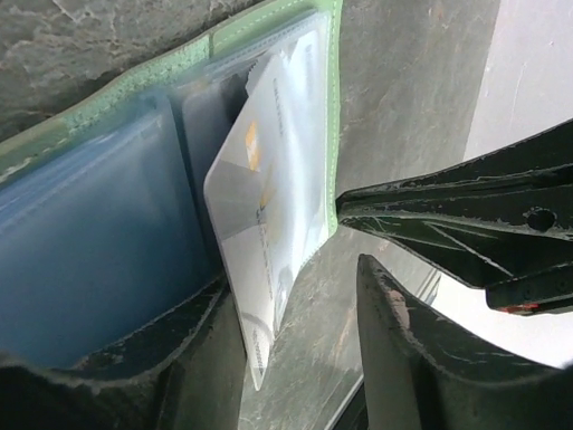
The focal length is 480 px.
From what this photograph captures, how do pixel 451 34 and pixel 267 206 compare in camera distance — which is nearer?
pixel 267 206

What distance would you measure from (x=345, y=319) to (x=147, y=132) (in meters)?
0.22

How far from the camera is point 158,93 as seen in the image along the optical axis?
0.348 ft

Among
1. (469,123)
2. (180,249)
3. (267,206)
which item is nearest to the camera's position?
(180,249)

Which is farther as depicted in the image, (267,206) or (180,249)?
(267,206)

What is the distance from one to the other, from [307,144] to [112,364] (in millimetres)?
109

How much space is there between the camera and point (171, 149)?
11.2 cm

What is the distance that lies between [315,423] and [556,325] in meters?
0.45

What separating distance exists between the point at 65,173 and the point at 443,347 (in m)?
0.07

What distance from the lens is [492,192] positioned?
17.9cm

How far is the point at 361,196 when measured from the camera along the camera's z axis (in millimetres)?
201

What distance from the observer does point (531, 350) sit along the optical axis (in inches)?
24.83

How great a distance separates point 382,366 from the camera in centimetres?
9.2

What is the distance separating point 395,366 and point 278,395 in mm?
165

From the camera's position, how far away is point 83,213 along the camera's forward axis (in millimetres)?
94

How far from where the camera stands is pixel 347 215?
203 millimetres

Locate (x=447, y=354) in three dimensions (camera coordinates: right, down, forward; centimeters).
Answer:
(2.5, 2.2, 7.4)

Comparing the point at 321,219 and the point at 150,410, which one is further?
the point at 321,219

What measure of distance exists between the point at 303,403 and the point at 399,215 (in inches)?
5.22

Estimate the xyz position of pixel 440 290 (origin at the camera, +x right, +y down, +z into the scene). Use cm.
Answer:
(21.7, 10.7, 67.1)

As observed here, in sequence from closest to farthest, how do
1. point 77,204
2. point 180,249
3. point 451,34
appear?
point 77,204
point 180,249
point 451,34

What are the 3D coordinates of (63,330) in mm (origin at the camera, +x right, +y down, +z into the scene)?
(-44, 22, 96)

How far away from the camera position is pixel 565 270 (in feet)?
0.61
